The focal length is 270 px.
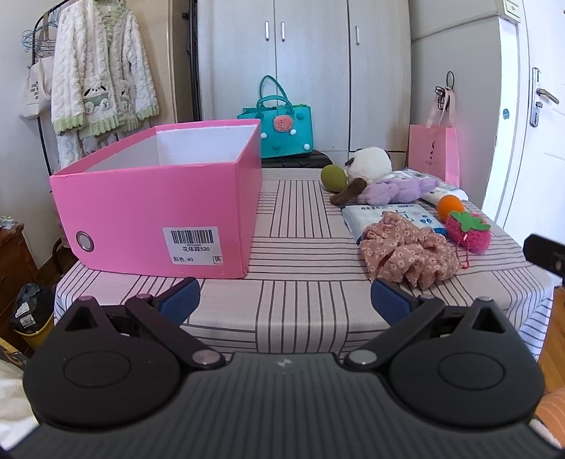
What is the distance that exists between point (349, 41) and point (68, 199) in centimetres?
128.7

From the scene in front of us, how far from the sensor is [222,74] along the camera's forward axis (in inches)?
40.90

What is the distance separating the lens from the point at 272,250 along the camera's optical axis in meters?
0.29

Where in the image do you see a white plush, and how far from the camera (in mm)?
(370, 165), 388 mm

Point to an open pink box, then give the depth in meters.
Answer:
(156, 197), 0.200 meters

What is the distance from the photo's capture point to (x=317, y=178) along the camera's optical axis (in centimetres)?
49.1

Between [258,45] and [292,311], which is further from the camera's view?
[258,45]

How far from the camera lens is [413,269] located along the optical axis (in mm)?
211

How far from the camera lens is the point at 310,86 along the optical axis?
110.8cm

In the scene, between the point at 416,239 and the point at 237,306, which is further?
the point at 416,239

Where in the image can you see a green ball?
[332, 176]

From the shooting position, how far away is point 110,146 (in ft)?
1.00

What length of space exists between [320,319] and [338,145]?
3.920 feet

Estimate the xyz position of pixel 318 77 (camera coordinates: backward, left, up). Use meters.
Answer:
(-1.087, -0.169, 0.703)

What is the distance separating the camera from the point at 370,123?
1216 mm

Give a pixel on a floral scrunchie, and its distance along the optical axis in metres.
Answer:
(406, 251), 0.215 metres

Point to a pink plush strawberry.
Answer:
[467,229]

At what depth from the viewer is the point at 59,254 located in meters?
1.18

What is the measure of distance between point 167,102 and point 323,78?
0.78 metres

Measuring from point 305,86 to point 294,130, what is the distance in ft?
0.89

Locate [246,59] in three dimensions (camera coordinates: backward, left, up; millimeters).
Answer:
(-1016, 162, 762)

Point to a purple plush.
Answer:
(395,190)

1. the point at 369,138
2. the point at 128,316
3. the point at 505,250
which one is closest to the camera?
the point at 128,316
